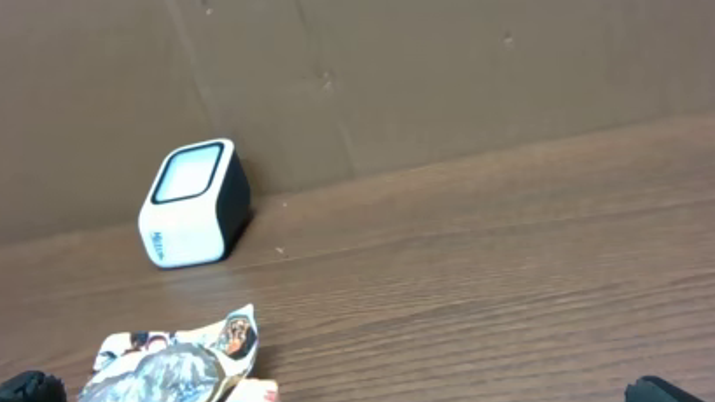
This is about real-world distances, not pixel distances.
Measured point to point, the spot at (310, 124) and the spot at (415, 25) are sixteen centimetres apart.
From the viewpoint of this photo, the spot at (205, 317) is forty-nine centimetres away.
The camera is separated from the spot at (131, 247) by sixty-seven centimetres.
The camera is separated from the spot at (310, 124) by sixty-five centimetres.
The distance of the spot at (588, 322) from the spot at (133, 282) is about forty-four centimetres.
Relative to the camera, the spot at (588, 322) sits at a depth of thirty-six centimetres.
The spot at (133, 282) lies at roughly fifty-eight centimetres from the camera.
A straight line from the spot at (205, 317) to the spot at (131, 247) would be twenty-four centimetres long.
